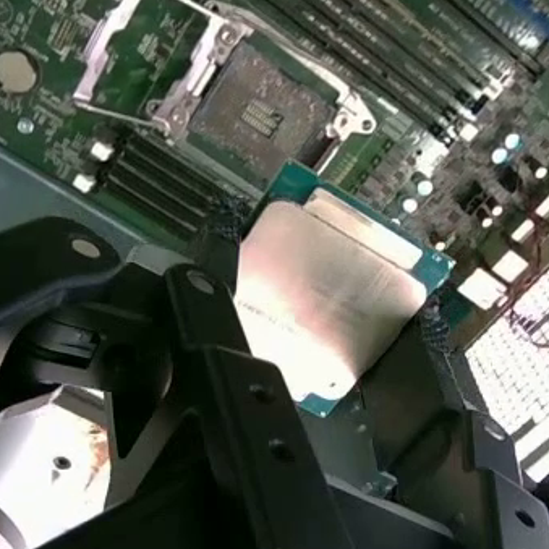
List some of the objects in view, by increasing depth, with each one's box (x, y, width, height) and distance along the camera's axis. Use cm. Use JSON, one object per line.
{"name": "black RAM slot", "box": [112, 162, 95, 65], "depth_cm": 34.5}
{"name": "black RAM slot", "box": [102, 175, 97, 65], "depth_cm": 35.0}

